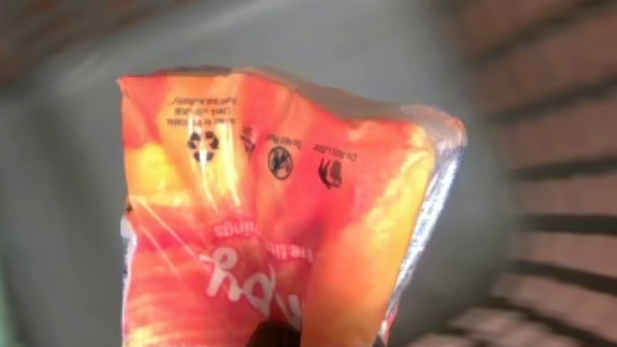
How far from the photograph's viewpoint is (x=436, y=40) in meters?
0.344

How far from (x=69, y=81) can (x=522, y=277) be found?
0.910 ft

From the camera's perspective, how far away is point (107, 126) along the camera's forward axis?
33.0 centimetres

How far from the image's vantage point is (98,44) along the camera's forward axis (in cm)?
31.5

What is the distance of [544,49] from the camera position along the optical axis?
267mm

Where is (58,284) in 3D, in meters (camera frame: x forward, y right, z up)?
(0.321, -0.136, -0.060)

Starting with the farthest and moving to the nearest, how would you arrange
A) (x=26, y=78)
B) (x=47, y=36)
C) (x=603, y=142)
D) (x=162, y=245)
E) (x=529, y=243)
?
1. (x=529, y=243)
2. (x=26, y=78)
3. (x=47, y=36)
4. (x=603, y=142)
5. (x=162, y=245)

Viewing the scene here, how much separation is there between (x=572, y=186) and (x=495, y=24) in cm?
9.0

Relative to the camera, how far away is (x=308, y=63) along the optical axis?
0.346 m

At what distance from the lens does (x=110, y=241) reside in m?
0.326

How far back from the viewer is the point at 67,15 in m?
0.274

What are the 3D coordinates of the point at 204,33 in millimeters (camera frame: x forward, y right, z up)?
(337, -60, 82)

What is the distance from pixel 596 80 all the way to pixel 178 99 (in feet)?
0.673

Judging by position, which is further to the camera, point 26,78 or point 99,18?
point 26,78

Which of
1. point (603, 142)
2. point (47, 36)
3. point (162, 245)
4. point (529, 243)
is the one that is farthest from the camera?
point (529, 243)

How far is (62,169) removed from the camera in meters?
0.325

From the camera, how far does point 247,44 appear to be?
1.121ft

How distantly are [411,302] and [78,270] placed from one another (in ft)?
0.619

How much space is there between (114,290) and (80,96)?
110 millimetres

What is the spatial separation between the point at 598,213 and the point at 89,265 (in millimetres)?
265

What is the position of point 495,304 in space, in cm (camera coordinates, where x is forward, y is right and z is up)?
(33.1, 10.6, -7.4)

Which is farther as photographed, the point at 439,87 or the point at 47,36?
the point at 439,87
